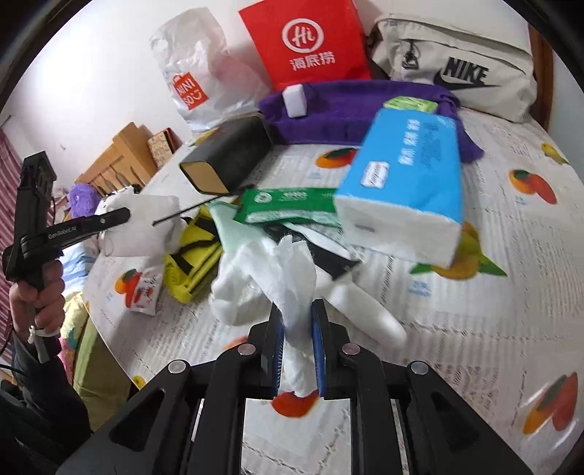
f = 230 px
- nearer of the point at (231,75) and the point at (261,438): point at (261,438)
- shallower of the point at (217,290) and the tissue located at (292,270): tissue located at (292,270)
- lens-to-point at (197,272) distance (inches): 7.8
- the point at (197,272) / the tissue located at (292,270) distance (inches): 5.0
